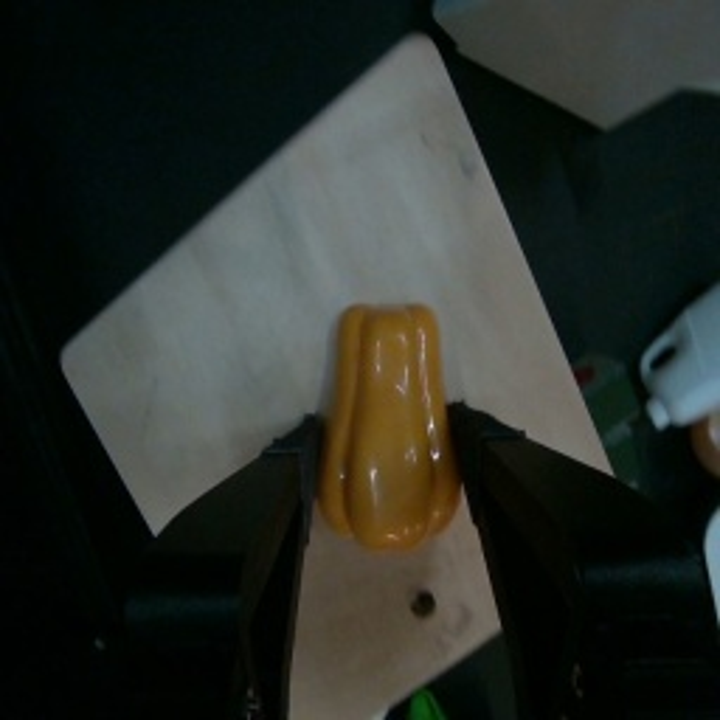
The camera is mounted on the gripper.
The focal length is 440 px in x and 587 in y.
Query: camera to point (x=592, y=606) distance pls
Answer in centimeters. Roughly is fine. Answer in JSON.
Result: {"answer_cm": 7}
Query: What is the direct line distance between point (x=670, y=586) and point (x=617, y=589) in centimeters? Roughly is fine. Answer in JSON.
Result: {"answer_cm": 1}
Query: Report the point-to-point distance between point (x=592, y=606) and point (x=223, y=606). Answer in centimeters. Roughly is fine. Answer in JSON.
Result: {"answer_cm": 6}
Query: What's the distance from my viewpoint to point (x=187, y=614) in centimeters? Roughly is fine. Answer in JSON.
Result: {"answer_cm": 7}
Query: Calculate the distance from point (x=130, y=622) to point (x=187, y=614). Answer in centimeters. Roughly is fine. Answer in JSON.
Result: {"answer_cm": 1}
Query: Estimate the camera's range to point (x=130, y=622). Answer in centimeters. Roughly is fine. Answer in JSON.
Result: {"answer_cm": 7}
